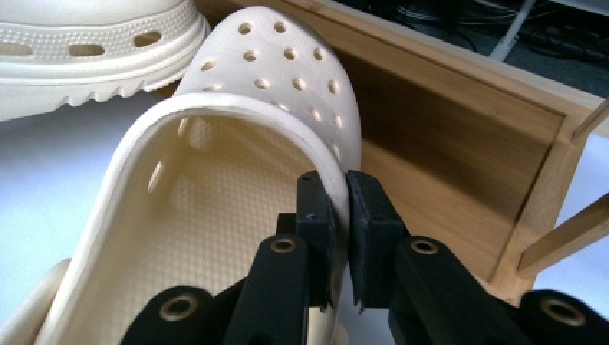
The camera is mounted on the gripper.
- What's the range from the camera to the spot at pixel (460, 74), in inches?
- about 12 inches
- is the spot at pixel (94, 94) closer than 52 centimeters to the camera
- yes
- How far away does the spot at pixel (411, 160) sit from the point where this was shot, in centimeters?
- about 24 centimeters
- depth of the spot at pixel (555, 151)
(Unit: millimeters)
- about 245 millimeters
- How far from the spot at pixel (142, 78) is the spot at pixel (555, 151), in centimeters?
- about 33 centimeters
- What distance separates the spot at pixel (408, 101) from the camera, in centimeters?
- about 29 centimeters
